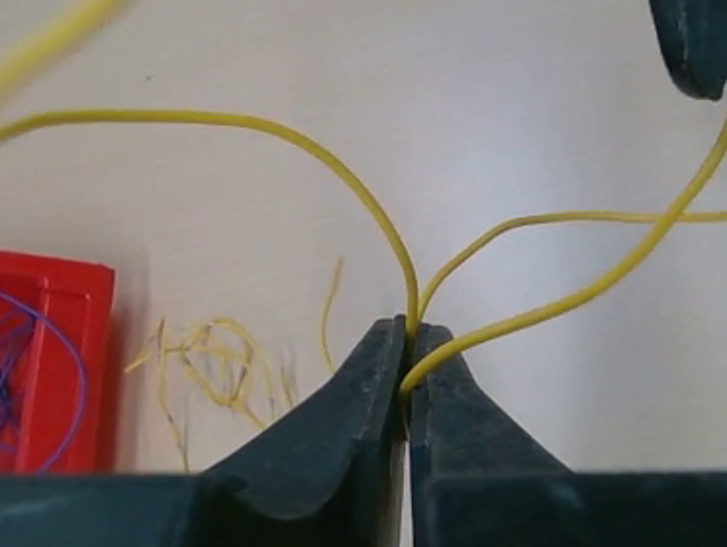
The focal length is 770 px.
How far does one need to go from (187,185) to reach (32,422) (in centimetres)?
12.8

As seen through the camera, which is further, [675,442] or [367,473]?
[675,442]

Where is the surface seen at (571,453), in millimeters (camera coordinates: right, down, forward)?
(79, 68, 285)

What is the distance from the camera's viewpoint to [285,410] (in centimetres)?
33.5

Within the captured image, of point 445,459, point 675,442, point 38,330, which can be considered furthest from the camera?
point 38,330

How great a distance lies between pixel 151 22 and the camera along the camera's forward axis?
1.377 ft

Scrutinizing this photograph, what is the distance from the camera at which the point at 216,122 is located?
15.12 inches

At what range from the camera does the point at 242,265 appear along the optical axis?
0.361 meters

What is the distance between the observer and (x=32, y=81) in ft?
1.455

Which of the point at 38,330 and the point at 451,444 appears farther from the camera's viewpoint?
the point at 38,330

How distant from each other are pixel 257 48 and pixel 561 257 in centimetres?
19.0

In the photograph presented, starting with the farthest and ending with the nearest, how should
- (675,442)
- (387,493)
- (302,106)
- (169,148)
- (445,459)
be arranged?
(169,148) > (302,106) > (675,442) > (387,493) > (445,459)

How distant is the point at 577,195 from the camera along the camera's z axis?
0.307 meters

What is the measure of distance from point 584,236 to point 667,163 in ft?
0.144

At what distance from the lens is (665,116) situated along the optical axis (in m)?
0.300

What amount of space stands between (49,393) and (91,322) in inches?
1.31

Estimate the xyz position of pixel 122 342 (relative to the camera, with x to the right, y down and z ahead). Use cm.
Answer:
(-11.3, 3.2, 37.6)

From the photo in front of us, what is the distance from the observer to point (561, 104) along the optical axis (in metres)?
0.319

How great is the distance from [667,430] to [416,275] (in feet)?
0.379

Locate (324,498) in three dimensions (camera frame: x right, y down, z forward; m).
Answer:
(-0.003, 0.019, 0.067)

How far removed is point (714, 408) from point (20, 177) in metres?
0.363

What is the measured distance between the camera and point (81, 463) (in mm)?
330
